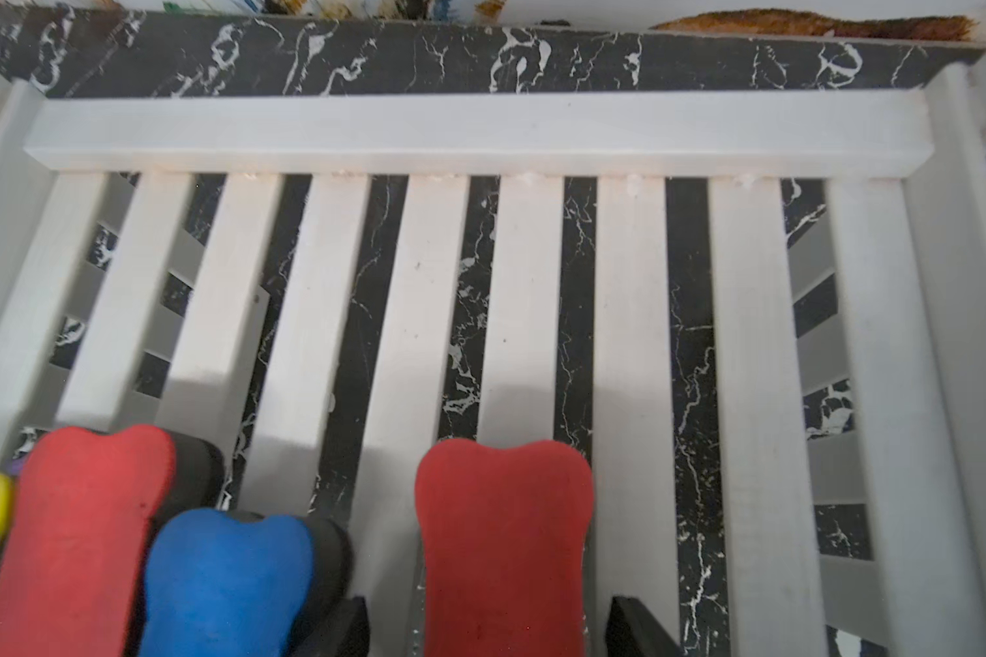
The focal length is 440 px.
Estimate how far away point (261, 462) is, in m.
0.120
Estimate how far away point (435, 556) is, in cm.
8.6
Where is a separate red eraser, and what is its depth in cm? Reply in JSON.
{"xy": [523, 633], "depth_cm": 8.0}
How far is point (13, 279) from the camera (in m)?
0.141
